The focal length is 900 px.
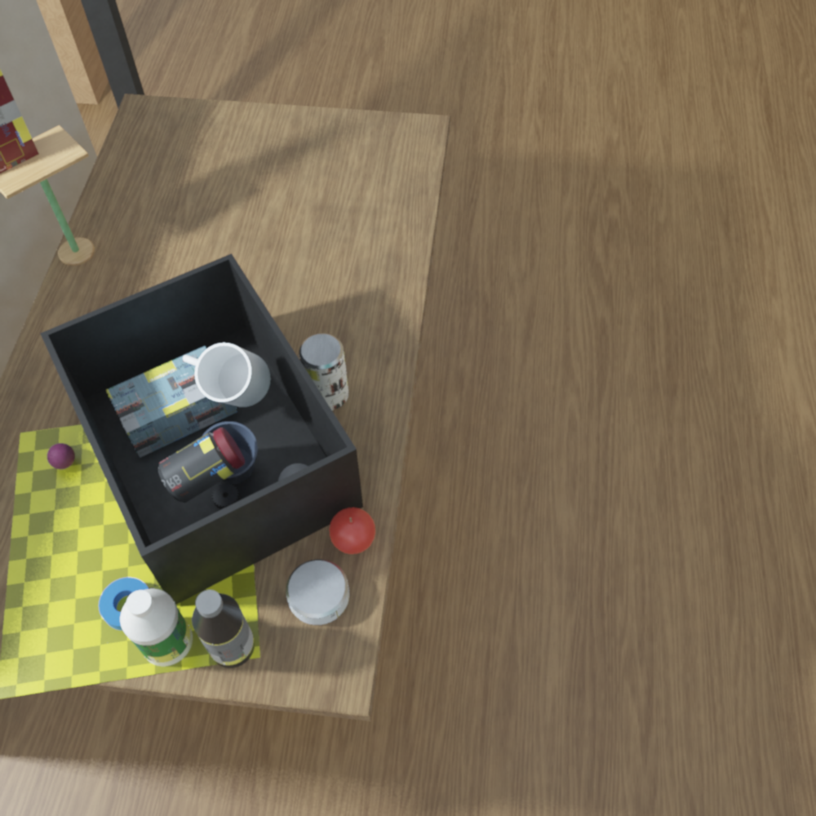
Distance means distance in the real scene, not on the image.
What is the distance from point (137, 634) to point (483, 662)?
0.88 meters

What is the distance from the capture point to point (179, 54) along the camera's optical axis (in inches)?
113.08

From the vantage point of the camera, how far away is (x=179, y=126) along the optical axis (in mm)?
1786

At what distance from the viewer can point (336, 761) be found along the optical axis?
1706mm

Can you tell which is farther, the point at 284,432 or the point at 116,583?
the point at 284,432

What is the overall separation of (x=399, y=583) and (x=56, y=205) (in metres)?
0.99

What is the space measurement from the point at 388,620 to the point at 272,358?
2.307 ft

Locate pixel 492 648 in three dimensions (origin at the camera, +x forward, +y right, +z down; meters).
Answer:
(1.820, 0.171, 0.486)

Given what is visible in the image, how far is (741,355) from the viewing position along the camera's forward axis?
2207mm

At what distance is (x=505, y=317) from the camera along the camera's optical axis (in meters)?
2.28

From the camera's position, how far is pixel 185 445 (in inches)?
54.43

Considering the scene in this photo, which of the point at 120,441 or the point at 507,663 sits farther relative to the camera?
the point at 507,663

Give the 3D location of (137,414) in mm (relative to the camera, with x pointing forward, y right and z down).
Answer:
(1331, -400, 9)

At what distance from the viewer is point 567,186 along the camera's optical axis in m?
2.53

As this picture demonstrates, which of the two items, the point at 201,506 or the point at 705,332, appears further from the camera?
the point at 705,332

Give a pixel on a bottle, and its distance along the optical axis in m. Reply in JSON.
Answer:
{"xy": [156, 627], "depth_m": 1.114}

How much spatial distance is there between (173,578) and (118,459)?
269 mm

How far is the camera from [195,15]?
2.98 metres
